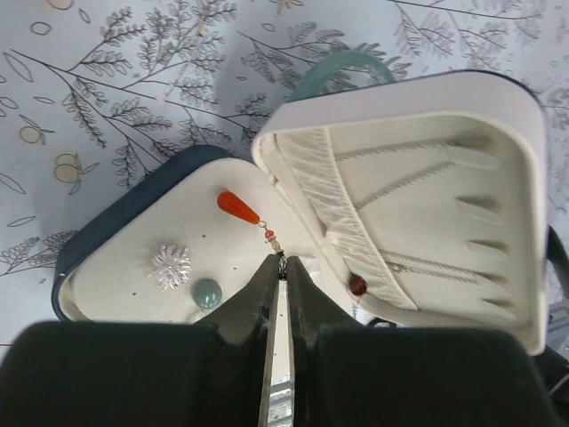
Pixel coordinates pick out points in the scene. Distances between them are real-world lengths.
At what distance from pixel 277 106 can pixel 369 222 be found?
0.079 metres

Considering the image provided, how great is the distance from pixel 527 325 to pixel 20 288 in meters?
0.250

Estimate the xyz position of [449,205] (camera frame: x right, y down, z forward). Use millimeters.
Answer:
(65, -5, 137)

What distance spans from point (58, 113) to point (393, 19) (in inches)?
7.03

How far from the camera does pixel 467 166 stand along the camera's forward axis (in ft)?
0.383

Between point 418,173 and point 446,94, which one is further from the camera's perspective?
point 418,173

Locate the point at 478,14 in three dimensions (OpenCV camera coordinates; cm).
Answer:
(12.5, -13.2, 22.1)

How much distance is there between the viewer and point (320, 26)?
177 millimetres

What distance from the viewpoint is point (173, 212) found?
0.151 m

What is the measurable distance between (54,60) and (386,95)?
12.8 cm

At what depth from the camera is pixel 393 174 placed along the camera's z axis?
0.141 meters

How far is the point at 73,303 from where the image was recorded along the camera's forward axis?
0.152 meters

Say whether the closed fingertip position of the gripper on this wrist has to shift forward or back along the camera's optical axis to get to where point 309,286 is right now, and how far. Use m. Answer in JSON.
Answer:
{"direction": "back", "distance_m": 0.044}

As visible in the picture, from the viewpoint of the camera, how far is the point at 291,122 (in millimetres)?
133

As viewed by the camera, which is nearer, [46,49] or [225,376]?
[225,376]

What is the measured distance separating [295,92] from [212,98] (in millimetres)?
44

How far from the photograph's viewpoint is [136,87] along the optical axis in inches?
5.97

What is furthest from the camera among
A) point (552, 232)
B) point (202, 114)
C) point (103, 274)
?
point (202, 114)

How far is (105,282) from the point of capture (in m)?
0.150

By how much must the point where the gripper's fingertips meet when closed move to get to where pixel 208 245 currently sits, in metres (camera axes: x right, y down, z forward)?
(-0.033, -0.005, 0.015)

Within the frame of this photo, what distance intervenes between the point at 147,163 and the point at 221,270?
0.064 metres

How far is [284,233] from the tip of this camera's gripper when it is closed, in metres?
0.034

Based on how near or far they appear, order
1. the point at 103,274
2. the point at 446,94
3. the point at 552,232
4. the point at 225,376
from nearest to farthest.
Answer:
1. the point at 225,376
2. the point at 446,94
3. the point at 552,232
4. the point at 103,274

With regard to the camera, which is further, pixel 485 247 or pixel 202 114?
pixel 202 114

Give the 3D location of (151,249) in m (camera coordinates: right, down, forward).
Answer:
(-0.060, 0.014, 0.153)

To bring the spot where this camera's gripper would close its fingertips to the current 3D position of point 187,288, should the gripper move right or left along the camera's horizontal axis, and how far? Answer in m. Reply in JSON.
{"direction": "left", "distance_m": 0.045}

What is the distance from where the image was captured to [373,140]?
5.24 inches
